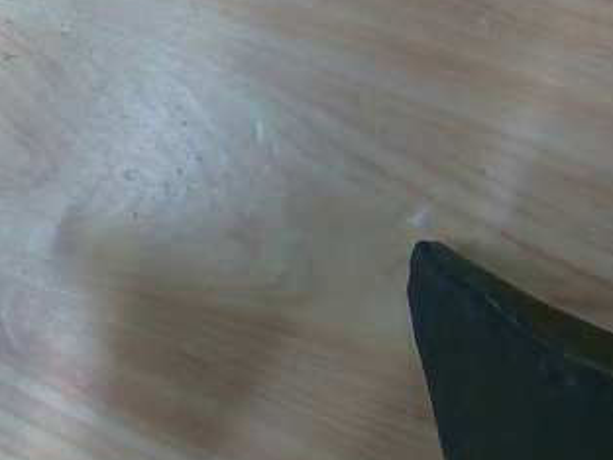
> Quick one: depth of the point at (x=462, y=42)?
Approximately 15.3cm
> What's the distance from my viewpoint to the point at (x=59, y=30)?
Approximately 16.5cm
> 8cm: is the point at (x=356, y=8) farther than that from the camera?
Yep
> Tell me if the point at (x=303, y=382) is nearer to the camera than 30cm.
Yep
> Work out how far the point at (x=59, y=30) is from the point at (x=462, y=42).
Approximately 8.8cm
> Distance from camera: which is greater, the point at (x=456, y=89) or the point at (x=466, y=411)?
The point at (x=456, y=89)
